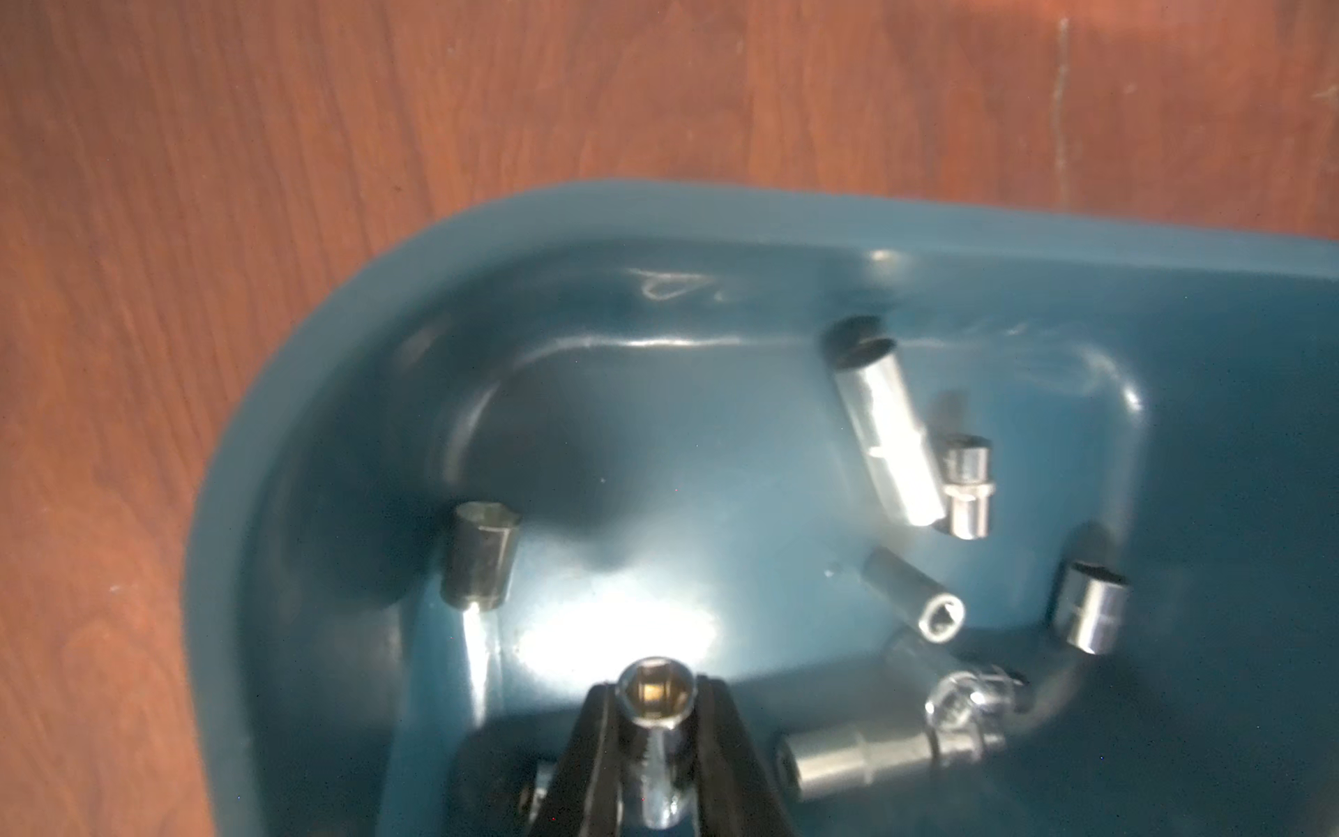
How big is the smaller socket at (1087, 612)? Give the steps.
Actual span ≈ 2.8 cm
Edge pixels: (1076, 648), (1103, 567)
Span in the image = √((1103 - 1076)² + (648 - 567)²) = 85 px
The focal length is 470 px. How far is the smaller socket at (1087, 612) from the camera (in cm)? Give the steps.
Distance = focal length · actual span / span in the image = 470 · 2.8 / 85 = 15.5 cm
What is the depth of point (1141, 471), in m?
0.163
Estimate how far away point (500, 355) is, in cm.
10.9
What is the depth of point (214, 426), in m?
0.104
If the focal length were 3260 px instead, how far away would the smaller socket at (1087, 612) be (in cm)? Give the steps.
Distance = focal length · actual span / span in the image = 3260 · 2.8 / 85 = 107.4 cm
